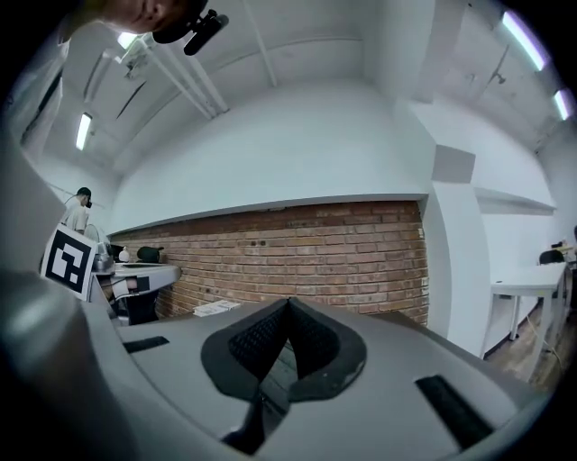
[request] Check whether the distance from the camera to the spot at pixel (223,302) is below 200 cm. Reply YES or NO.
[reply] YES.
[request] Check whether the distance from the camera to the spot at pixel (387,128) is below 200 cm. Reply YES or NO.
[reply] YES.
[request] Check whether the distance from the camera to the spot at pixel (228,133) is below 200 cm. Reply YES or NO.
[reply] YES.
